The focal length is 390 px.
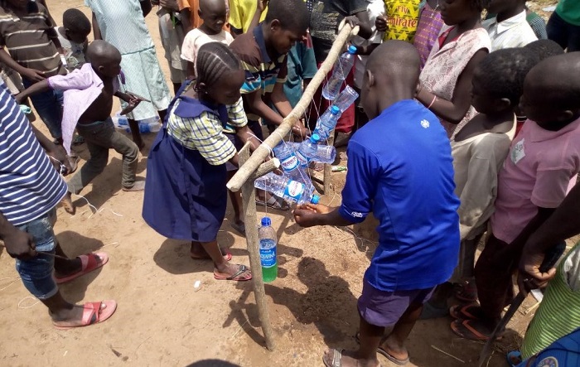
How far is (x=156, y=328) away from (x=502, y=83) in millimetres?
2885

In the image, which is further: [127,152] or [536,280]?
[127,152]

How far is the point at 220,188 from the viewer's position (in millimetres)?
2936

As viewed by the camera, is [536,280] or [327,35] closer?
[536,280]

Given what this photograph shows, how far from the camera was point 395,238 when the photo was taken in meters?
1.96

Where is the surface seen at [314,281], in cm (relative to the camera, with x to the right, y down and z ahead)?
(21, 84, 333)

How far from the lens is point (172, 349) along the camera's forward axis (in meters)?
2.82

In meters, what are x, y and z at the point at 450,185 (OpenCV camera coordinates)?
(0.81, 0.01, 1.95)

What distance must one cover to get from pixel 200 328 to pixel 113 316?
74 centimetres

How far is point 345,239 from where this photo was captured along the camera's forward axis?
3783mm

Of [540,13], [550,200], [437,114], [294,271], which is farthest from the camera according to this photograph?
[540,13]

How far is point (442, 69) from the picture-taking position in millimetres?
2756

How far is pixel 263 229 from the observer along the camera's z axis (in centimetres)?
308

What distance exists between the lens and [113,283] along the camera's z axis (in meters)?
3.37

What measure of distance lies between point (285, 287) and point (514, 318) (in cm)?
182

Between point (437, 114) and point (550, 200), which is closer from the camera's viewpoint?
point (550, 200)

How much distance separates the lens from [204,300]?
3180 millimetres

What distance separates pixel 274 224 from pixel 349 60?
2092 mm

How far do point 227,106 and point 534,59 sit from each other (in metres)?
1.98

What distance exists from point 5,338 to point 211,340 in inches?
62.0

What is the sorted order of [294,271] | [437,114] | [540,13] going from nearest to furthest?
[437,114], [294,271], [540,13]

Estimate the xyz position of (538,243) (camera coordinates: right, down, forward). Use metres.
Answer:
(1.24, 0.30, 1.93)

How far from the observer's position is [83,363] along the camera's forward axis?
276 cm
